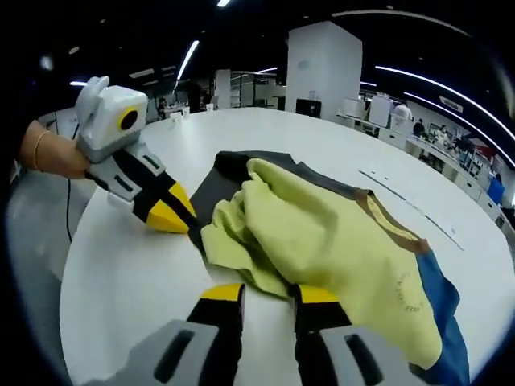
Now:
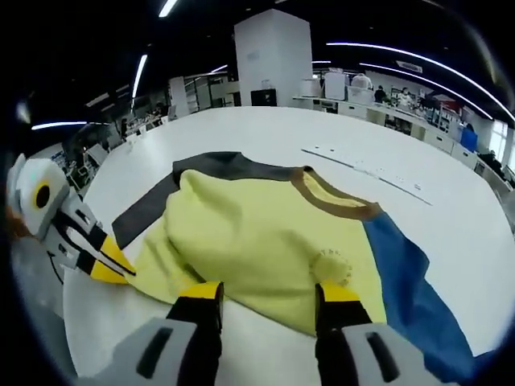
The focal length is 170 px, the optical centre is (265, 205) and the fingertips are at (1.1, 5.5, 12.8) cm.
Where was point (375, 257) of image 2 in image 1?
[424, 289]
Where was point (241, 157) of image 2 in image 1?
[303, 163]
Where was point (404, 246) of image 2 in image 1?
[443, 284]
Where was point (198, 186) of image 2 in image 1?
[272, 182]
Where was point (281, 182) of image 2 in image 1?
[347, 199]
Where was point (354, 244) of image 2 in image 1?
[411, 275]
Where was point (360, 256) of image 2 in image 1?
[416, 286]
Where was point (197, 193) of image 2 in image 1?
[271, 189]
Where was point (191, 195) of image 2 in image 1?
[266, 188]
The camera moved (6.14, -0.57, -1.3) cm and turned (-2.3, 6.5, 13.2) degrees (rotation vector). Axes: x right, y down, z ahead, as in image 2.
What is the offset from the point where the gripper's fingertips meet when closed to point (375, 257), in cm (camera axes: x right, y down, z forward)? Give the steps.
In image 1: (424, 289)
Lens distortion: too large to triangulate
Depth by eye ≈ 13.3 cm
Right of the camera ≈ 10.5 cm
Down from the camera ≈ 5.0 cm
Offset = (right, down, depth) - fingertips = (10.5, 5.0, 13.3) - (1.1, 5.5, 12.8) = (9.4, -0.5, 0.5) cm
Between the fingers? no
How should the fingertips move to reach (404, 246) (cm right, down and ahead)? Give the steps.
In image 1: (443, 284)
Lens distortion: too large to triangulate
Depth by eye ≈ 13.6 cm
Right of the camera ≈ 15.2 cm
Down from the camera ≈ 4.4 cm
Offset = (right, down, depth) - fingertips = (15.2, 4.4, 13.6) - (1.1, 5.5, 12.8) = (14.1, -1.1, 0.8) cm
Between the fingers? no
